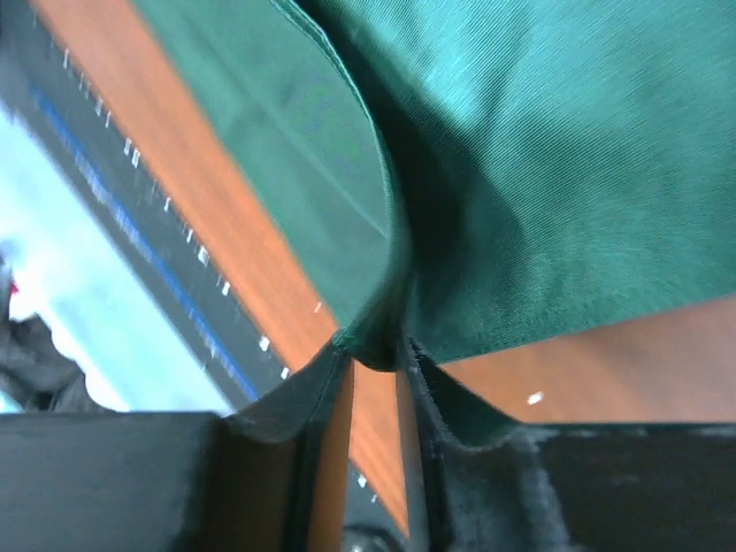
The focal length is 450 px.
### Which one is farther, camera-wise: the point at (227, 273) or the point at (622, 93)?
point at (227, 273)

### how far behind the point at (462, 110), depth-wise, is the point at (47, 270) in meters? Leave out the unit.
0.380

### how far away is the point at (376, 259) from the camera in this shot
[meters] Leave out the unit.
0.183

